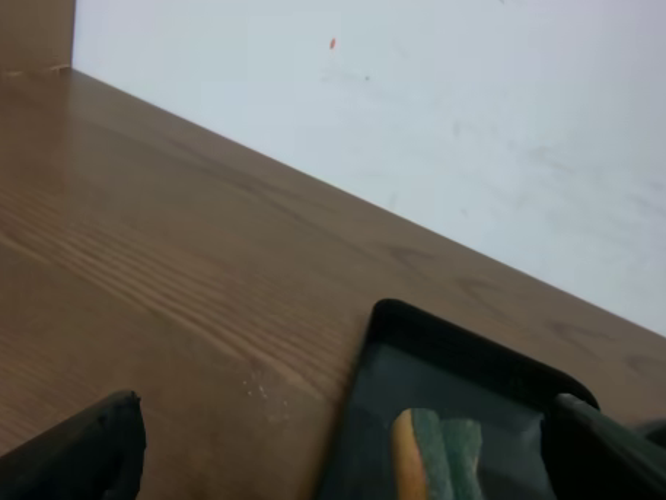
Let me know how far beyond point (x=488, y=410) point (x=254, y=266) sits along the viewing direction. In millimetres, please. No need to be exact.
64
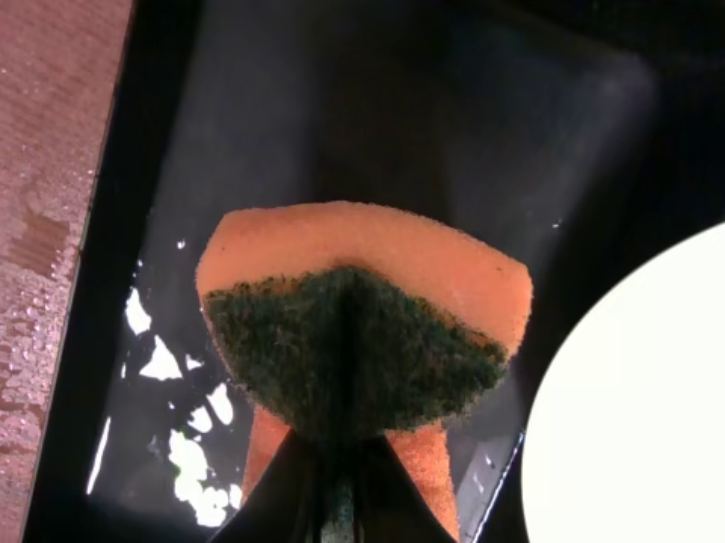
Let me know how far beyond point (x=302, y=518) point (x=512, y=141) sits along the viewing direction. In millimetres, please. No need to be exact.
125
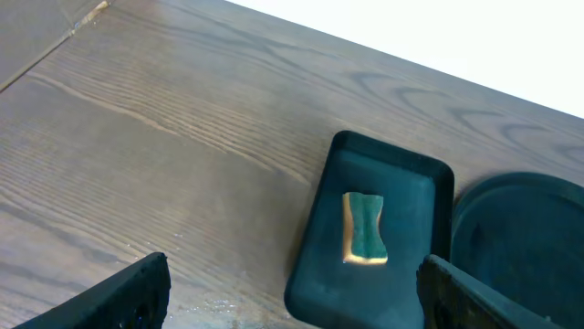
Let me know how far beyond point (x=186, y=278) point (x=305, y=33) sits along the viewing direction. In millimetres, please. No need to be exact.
250
